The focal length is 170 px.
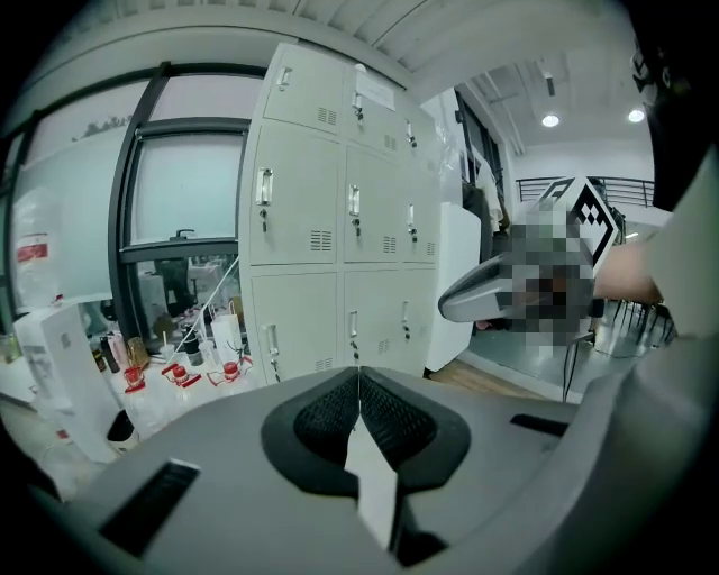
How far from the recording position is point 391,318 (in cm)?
75.8

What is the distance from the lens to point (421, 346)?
946 millimetres

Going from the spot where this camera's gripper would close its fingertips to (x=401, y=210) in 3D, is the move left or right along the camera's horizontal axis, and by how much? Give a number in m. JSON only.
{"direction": "right", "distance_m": 0.180}

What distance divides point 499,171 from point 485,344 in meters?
5.832

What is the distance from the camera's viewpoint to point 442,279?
3.005ft

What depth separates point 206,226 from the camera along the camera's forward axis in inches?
33.09

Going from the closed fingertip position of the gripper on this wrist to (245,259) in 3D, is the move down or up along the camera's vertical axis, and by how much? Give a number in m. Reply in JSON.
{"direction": "up", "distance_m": 0.123}

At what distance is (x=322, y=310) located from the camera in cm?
56.5

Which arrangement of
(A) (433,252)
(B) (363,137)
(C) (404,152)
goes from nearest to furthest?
(B) (363,137)
(C) (404,152)
(A) (433,252)

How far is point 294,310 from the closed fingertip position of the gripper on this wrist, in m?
0.453

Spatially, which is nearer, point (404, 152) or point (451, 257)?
point (404, 152)

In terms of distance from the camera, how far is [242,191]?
37.4cm

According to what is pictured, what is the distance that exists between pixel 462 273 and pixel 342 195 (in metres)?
0.900

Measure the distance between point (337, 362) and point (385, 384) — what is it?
61.2cm

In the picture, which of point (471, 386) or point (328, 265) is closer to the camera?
point (328, 265)

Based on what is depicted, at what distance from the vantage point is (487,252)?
126.1 centimetres

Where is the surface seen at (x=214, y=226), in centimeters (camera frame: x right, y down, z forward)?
(-92.9, -38.1, 86.7)

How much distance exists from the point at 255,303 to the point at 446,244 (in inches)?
37.13

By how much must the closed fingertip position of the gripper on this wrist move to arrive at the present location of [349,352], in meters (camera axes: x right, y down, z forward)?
(-0.042, 0.216, 0.548)

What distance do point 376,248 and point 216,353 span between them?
3.381ft

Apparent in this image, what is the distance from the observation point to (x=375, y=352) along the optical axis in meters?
0.738

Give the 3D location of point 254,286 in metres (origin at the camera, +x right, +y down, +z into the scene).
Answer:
(-0.292, 0.004, 0.435)

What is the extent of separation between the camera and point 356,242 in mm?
596

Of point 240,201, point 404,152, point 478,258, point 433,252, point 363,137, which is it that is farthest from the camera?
point 478,258

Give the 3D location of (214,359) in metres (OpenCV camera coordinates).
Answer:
(-0.805, 0.417, 0.734)

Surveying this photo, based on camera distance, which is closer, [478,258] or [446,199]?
[446,199]

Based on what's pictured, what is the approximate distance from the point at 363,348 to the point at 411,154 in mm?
935
